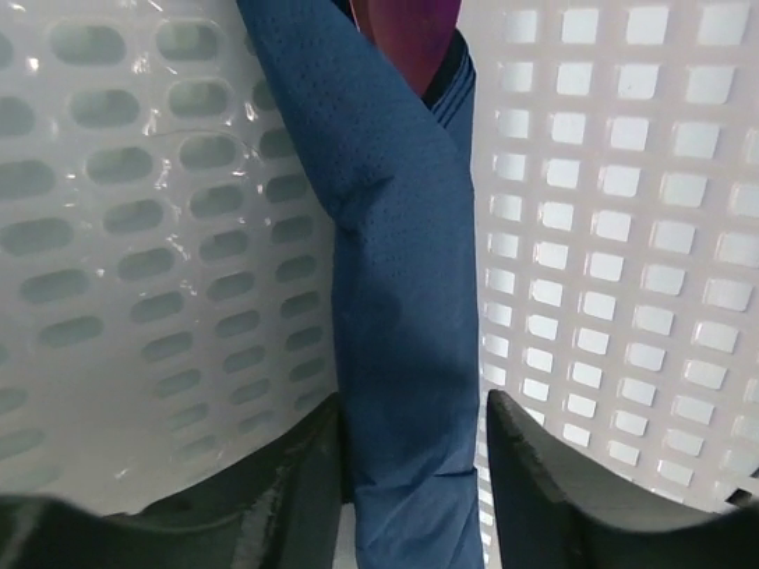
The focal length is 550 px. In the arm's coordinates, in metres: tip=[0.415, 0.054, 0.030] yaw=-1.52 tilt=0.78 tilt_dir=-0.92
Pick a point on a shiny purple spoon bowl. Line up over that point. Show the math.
Shiny purple spoon bowl: pixel (410, 31)
Going straight down, the gripper lands at: (413, 403)
Offset right in the picture ≈ 0.003 m
Offset up in the picture ≈ 0.090 m
Picture right, in the arm's axes = (cos(yaw), sin(yaw)) = (cos(-1.52), sin(-1.52)) = (0.051, -0.999)
Picture up, in the arm's axes = (-sin(yaw), cos(yaw)) = (0.999, 0.051)
Move = offset right * picture right + offset up * picture up = 0.003 * (0.051, -0.999) + 0.090 * (0.999, 0.051) = (0.090, 0.002) m
Target = tip + move = (0.415, 0.054) + (0.090, 0.002) = (0.505, 0.056) m
Distance to move = sqrt(0.090^2 + 0.002^2) = 0.090 m
Lined up before the move (within 0.02 m)? 0.090 >= 0.02, so no
